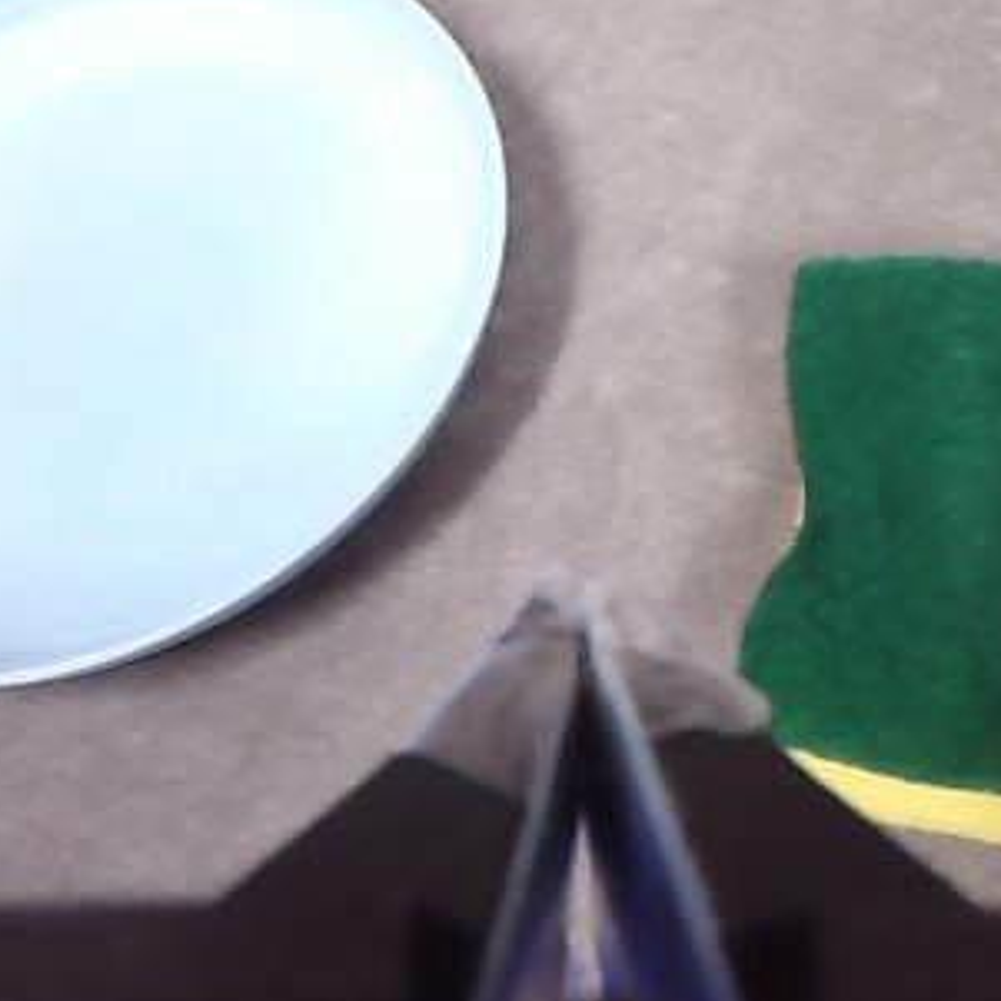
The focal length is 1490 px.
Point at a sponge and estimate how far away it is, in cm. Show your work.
Position in the image: (932, 650)
Endpoints: (937, 826), (949, 258)
Apparent span = √((949 − 937)² + (826 − 258)²) = 568 px
Physical span ≈ 10.3 cm
Depth = focal length × physical span ÷ apparent span = 1490 × 10.3 ÷ 568 = 27.0 cm
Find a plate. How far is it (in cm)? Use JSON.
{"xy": [81, 297], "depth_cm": 35.2}
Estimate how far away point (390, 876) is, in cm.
8.2
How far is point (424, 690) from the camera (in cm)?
29.7
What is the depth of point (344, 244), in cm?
35.0
